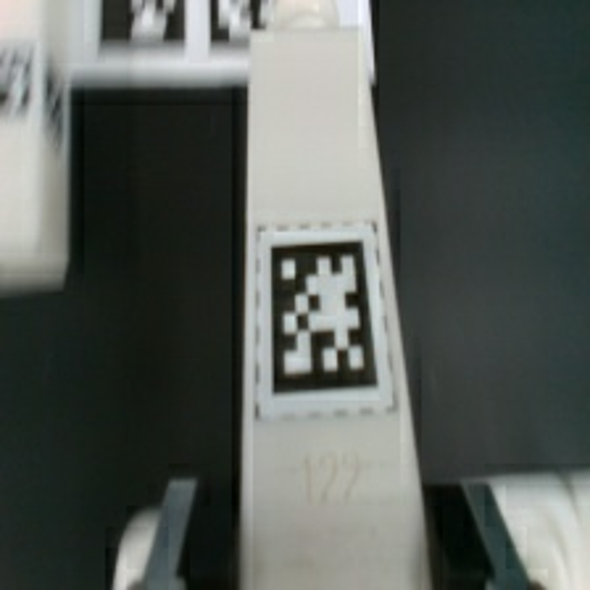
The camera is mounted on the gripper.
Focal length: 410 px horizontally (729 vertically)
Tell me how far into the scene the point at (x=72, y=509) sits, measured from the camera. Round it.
8in
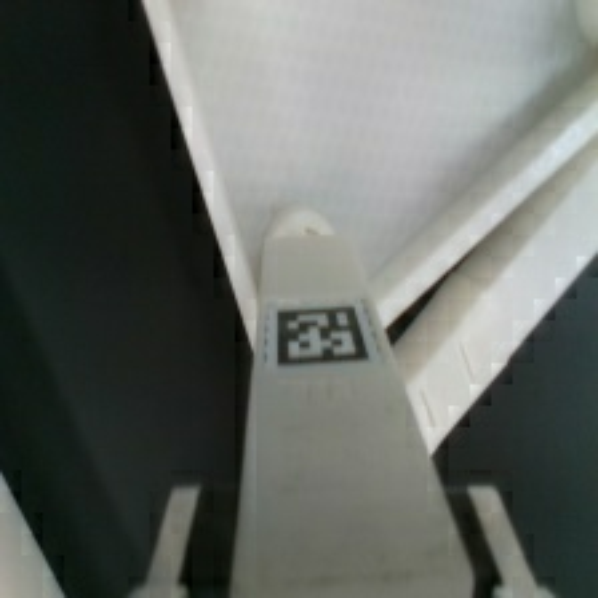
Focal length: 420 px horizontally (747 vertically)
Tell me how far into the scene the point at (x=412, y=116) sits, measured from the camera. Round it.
8in
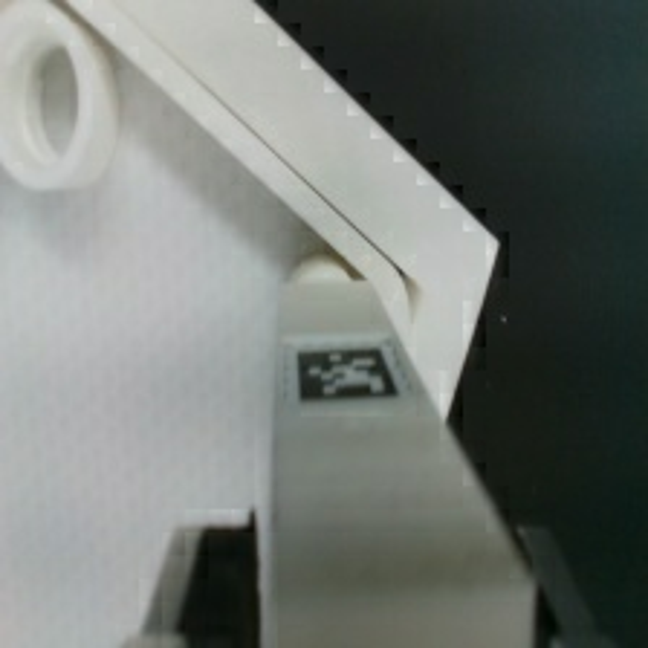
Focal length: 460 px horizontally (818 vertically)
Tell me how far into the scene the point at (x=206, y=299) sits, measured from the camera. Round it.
7in
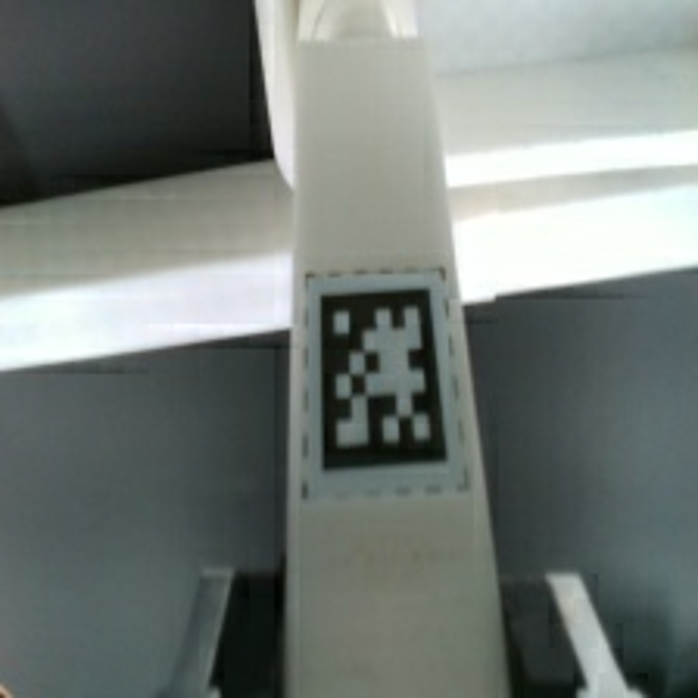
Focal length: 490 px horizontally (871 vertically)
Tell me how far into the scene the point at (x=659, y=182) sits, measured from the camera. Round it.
6in
